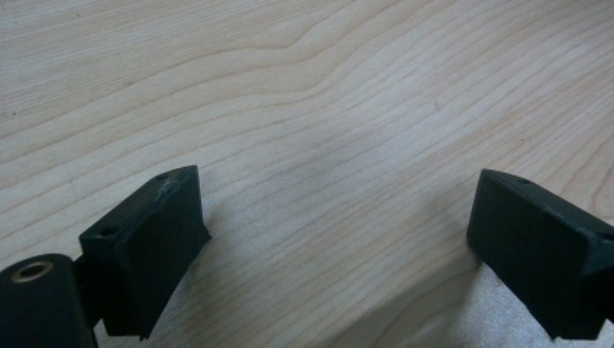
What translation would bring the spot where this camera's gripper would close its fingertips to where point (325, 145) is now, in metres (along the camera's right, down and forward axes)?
(-0.003, -0.018, 0.001)

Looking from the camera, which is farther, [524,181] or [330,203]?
[330,203]

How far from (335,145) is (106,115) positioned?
3.50 inches

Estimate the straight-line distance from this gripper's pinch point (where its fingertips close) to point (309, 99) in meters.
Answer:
0.039

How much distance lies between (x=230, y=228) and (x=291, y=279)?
0.025m

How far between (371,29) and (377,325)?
12.0 centimetres

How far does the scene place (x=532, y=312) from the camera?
0.221 feet

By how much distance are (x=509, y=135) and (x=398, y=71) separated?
0.049 metres

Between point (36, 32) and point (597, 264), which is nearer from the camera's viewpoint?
point (597, 264)

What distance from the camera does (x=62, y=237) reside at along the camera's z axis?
0.329ft

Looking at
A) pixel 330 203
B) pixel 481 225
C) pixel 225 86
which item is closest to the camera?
pixel 481 225

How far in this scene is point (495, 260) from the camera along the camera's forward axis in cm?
7.9

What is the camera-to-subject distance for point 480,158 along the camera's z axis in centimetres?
11.3

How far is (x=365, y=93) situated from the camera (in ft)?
0.411

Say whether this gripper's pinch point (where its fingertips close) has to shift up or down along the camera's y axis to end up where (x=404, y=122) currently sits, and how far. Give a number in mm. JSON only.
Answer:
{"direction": "up", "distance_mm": 27}

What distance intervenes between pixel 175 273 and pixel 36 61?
0.125 m

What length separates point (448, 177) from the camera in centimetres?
10.9

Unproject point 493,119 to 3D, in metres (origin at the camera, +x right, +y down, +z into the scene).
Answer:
(0.071, -0.021, 0.120)

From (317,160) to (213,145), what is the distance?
0.126 feet

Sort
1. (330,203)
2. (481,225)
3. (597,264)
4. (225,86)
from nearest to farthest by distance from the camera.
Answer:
1. (597,264)
2. (481,225)
3. (330,203)
4. (225,86)

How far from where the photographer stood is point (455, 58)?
0.438 feet

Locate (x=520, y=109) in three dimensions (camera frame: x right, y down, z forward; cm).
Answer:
(8.3, -2.5, 12.2)

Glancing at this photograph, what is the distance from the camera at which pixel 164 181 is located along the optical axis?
78 mm

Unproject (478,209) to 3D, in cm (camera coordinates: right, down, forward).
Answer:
(4.6, 0.9, 8.4)

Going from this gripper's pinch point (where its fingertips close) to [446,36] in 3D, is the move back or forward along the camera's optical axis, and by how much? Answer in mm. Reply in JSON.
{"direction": "forward", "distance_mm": 26}

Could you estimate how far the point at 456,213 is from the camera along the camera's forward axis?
0.104m

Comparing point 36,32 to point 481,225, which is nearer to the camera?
point 481,225
